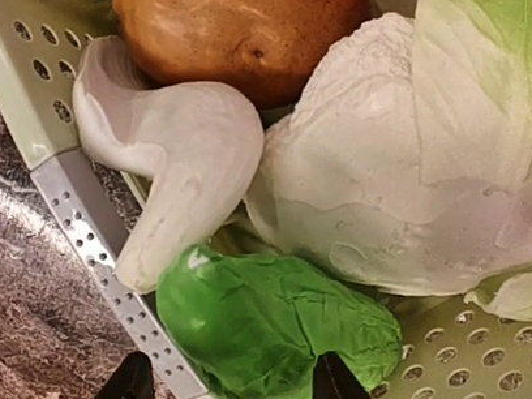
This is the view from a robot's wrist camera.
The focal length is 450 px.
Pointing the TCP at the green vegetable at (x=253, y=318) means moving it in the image up.
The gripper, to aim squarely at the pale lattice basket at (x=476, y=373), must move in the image down.
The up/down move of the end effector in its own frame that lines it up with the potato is 7 centimetres up.
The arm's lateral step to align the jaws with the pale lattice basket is 9 centimetres right.
